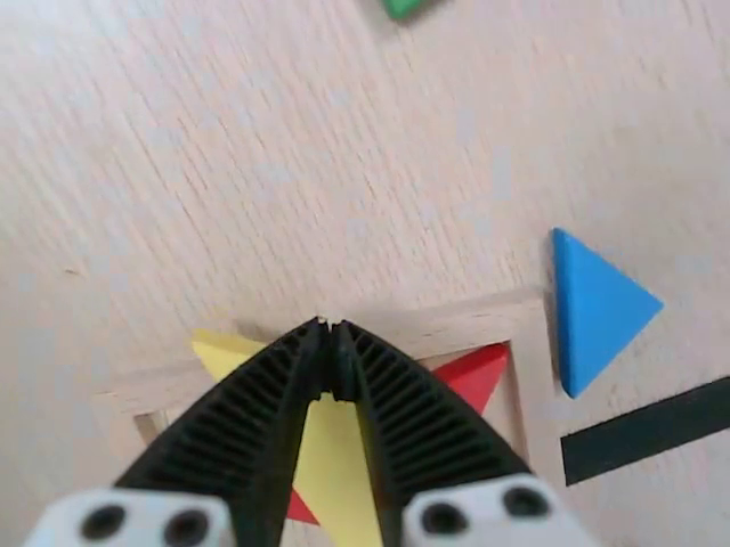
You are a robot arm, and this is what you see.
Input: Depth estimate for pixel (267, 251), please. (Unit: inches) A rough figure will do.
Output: The distance from the camera to pixel (267, 251) comes out to 5 inches.
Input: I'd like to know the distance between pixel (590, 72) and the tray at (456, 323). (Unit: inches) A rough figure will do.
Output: The straight-line distance between pixel (590, 72) and the tray at (456, 323) is 3 inches.
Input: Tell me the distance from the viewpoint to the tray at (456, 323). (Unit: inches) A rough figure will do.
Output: The tray at (456, 323) has a depth from the camera of 6 inches.
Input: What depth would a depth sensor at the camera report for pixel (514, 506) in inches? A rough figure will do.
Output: Pixel (514, 506) lies at roughly 3 inches from the camera.
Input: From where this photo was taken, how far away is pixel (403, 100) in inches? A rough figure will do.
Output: The distance from the camera to pixel (403, 100) is 5 inches.
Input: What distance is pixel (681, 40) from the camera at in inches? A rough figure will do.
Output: Pixel (681, 40) lies at roughly 5 inches from the camera.
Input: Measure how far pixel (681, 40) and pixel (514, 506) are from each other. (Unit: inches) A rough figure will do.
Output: Going straight from pixel (681, 40) to pixel (514, 506) covers 4 inches.
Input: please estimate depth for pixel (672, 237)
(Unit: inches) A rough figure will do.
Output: Seen from the camera, pixel (672, 237) lies at a depth of 5 inches.
